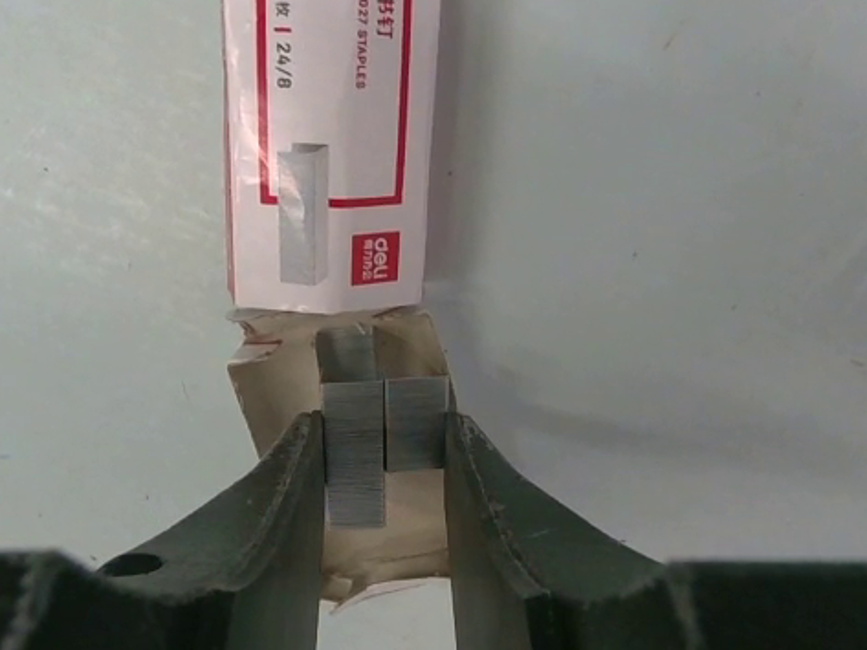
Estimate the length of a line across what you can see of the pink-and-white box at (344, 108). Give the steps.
Physical span ≈ 3.6 cm
Edges: (226, 108), (431, 108)
Apparent span = 431 - 226 = 205 px
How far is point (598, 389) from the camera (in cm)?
16.6
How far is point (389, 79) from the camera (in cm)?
12.4
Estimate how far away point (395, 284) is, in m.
0.141
